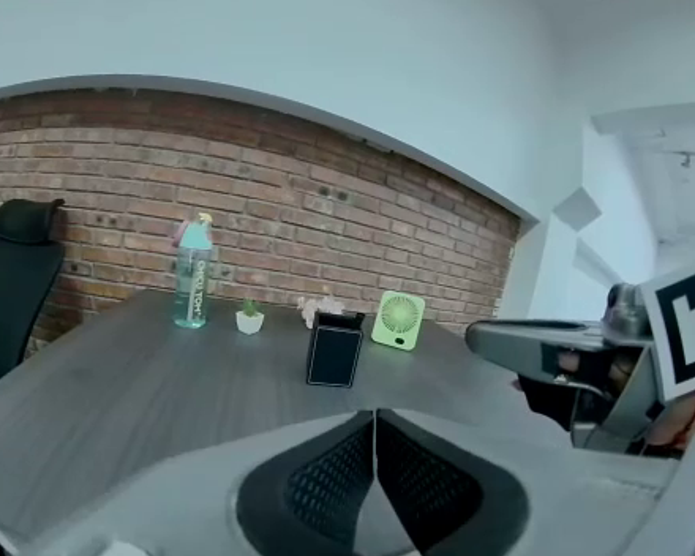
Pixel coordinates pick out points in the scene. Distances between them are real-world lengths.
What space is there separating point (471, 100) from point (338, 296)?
1.04 metres

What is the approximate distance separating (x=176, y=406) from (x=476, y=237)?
4.299ft

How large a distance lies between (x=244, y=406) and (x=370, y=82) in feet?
3.26

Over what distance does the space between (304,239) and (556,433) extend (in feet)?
3.08

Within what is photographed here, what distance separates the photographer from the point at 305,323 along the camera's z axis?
2.420 ft

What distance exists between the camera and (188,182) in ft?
2.44

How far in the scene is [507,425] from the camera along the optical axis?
1.153 feet

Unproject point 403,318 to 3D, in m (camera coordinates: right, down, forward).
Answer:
(0.171, 0.124, 0.708)

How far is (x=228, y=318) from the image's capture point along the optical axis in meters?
0.67

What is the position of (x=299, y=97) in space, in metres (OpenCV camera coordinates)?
(-0.167, -0.574, 0.670)

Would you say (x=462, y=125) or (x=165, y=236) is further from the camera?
(x=462, y=125)

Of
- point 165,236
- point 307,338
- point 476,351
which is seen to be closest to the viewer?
point 476,351

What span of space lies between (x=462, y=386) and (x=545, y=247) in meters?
1.07

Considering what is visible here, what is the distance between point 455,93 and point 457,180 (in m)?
0.38

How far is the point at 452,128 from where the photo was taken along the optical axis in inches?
32.88

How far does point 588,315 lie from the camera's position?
158.2cm

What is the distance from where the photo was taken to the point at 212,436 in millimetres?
261

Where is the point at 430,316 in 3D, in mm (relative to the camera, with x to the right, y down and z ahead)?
(410, 192, 1124)

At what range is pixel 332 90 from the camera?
692mm

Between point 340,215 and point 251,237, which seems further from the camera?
point 340,215

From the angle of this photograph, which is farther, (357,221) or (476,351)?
(357,221)

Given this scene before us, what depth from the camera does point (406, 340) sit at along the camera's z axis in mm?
690

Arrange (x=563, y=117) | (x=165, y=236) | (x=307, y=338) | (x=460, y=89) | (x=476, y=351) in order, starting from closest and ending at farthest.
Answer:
(x=476, y=351)
(x=307, y=338)
(x=165, y=236)
(x=460, y=89)
(x=563, y=117)
